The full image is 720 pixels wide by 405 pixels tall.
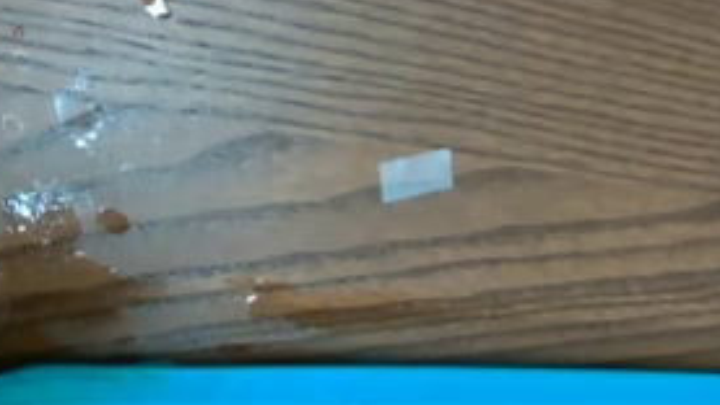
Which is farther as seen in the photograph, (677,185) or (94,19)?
(677,185)

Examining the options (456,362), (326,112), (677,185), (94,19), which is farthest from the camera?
(677,185)

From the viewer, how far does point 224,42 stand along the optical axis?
233 mm

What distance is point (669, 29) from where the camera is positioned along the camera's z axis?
306mm

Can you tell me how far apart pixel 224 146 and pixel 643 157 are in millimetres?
153

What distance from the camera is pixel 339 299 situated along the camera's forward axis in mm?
258

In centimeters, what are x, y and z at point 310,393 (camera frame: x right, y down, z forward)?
(-1.5, 5.8, 25.2)

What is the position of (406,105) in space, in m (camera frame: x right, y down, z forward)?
(0.013, -0.028, 0.262)

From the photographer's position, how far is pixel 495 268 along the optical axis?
0.285 m

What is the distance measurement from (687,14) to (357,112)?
129 millimetres

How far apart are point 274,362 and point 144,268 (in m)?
0.050

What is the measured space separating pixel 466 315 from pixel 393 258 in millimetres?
35

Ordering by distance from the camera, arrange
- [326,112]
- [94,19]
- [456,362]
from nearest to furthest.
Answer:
[94,19]
[326,112]
[456,362]

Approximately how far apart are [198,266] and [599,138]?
144 mm

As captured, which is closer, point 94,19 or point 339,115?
point 94,19

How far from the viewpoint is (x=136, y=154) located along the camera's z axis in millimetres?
224

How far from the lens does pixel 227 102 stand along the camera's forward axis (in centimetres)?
23.5

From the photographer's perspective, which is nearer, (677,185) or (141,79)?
(141,79)

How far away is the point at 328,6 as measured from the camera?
246 mm

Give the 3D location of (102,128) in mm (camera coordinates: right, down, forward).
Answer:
(-68, -19, 219)

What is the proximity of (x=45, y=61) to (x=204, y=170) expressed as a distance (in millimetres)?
50

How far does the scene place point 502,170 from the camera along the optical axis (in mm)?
281

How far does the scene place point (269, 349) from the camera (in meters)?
0.249
